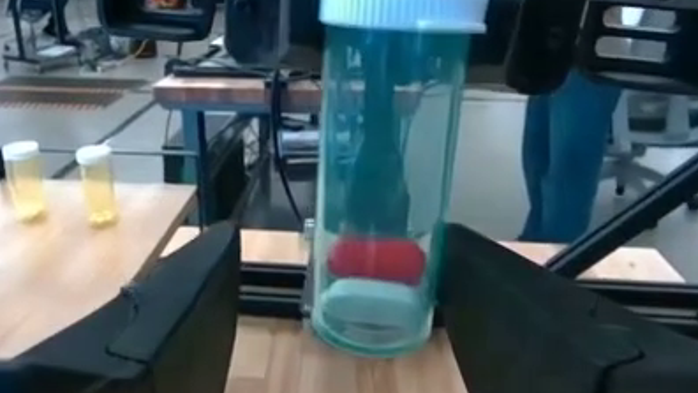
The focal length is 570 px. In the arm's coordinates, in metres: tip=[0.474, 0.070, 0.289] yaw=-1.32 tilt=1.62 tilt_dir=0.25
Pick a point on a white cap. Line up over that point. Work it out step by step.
White cap: pixel (372, 2)
Going straight down, the gripper lands at: (349, 251)
Offset right in the picture ≈ 0.004 m
Offset up in the picture ≈ -0.006 m (measured parallel to the ground, though from here the point appears above the landing spot)
Picture right, in the arm's axes = (cos(yaw), sin(yaw)) = (cos(-1.32), sin(-1.32)) = (0.248, -0.969)
Picture up, in the arm's axes = (-sin(yaw), cos(yaw)) = (0.969, 0.248)
Move = offset right · picture right + offset up · picture up = 0.004 · (0.248, -0.969) + (-0.006) · (0.969, 0.248) = (-0.005, -0.005) m
Target = tip + move = (0.474, 0.070) + (-0.005, -0.005) = (0.469, 0.065) m
Length of the move = √((-0.005)² + (-0.005)²) = 0.007 m
Lined up to begin with (within 0.02 m)? 0.007 < 0.02, so yes
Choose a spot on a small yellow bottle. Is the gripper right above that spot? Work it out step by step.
Small yellow bottle: pixel (94, 155)
Going straight down, the gripper lands at: (349, 251)
Offset right in the picture ≈ -0.176 m
Offset up in the picture ≈ 0.335 m
Picture right, in the arm's axes = (cos(yaw), sin(yaw)) = (cos(-1.32), sin(-1.32)) = (0.248, -0.969)
Picture up, in the arm's axes = (-sin(yaw), cos(yaw)) = (0.969, 0.248)
Move = offset right · picture right + offset up · picture up = -0.176 · (0.248, -0.969) + 0.335 · (0.969, 0.248) = (0.281, 0.254) m
Target = tip + move = (0.474, 0.070) + (0.281, 0.254) = (0.755, 0.324) m
Length of the move = √(0.281² + 0.254²) = 0.379 m
Lined up (within 0.02 m)? 0.379 ≥ 0.02, so no
